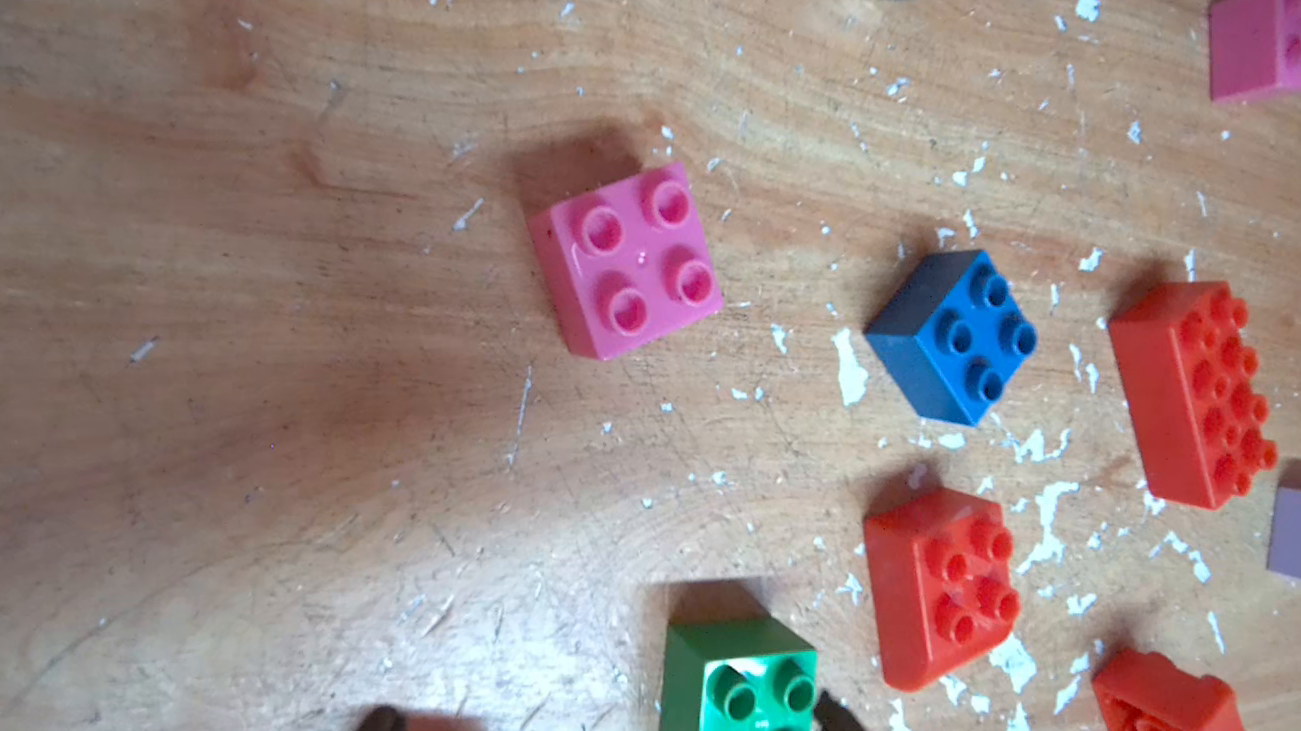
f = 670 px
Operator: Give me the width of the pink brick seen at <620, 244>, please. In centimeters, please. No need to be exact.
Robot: 3
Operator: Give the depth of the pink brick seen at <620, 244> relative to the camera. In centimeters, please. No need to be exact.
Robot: 13
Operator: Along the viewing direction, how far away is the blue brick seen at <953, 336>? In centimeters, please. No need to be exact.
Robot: 17
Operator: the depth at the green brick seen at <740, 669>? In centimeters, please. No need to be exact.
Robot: 15
